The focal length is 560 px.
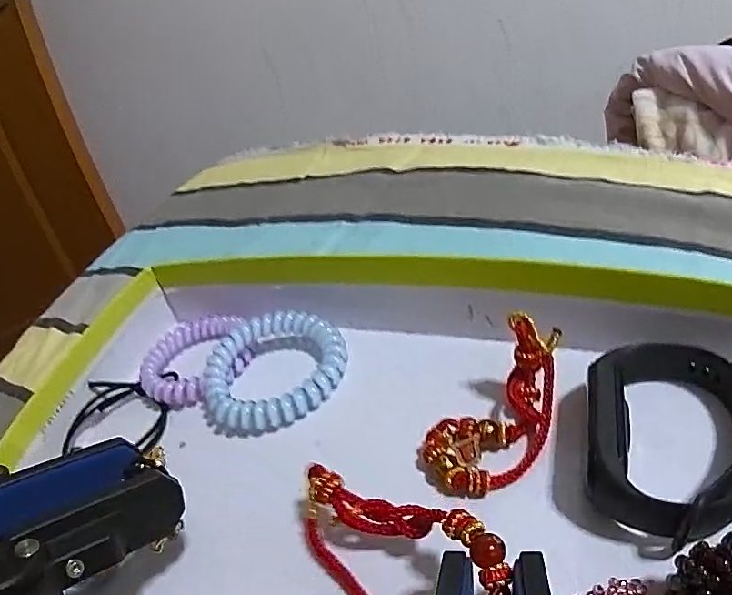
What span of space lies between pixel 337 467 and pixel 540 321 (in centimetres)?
8.3

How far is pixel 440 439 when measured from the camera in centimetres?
15.6

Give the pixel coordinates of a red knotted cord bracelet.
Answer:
(391, 529)

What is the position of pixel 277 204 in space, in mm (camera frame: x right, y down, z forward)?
(-56, -60, 349)

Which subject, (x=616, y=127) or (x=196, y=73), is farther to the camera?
(x=196, y=73)

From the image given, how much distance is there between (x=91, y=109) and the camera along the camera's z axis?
3.823 feet

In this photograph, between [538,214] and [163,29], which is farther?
[163,29]

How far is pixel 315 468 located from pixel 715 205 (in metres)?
0.22

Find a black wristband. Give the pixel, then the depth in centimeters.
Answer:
(673, 446), 13.9 centimeters

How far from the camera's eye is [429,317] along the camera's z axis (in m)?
0.20

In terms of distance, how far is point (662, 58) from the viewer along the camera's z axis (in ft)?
1.68

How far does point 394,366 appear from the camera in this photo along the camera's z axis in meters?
0.20

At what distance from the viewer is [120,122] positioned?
1.19 m

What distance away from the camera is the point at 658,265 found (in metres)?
0.21

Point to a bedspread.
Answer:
(581,202)

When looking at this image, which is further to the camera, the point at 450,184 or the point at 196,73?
the point at 196,73

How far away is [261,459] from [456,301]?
0.09 metres

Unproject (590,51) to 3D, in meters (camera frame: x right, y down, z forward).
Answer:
(0.455, -0.575, 1.096)

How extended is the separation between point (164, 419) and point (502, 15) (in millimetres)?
1128

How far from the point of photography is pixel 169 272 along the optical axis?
0.840 feet
